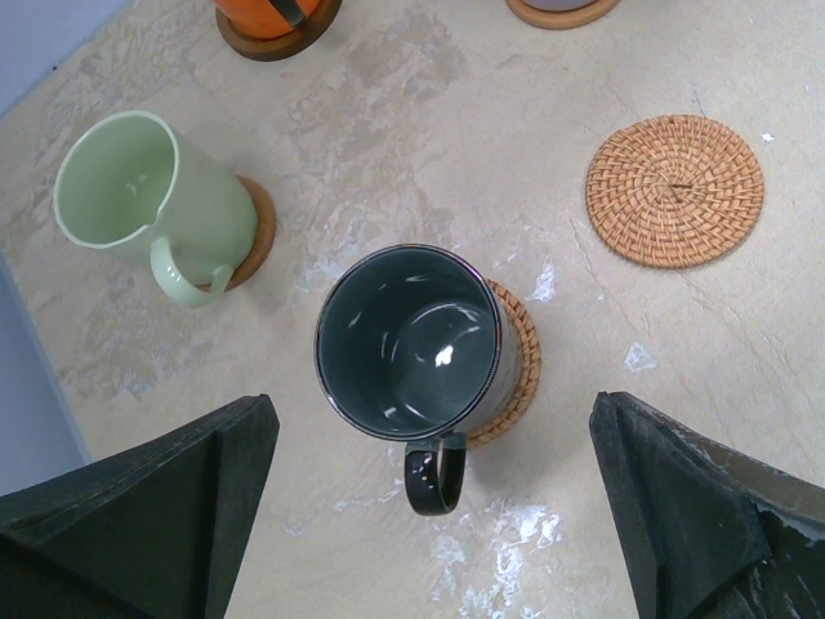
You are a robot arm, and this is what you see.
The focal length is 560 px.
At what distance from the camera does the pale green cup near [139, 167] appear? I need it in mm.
Roughly 355 mm from the viewpoint.
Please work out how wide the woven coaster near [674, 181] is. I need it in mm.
Something like 99 mm.
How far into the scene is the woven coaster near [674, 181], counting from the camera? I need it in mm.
325 mm, roughly.
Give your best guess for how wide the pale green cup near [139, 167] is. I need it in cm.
Roughly 7.8 cm.
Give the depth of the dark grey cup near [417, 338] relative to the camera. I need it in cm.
About 33.4 cm.
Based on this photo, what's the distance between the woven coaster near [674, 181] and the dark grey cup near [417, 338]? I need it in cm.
That's roughly 17.9 cm.
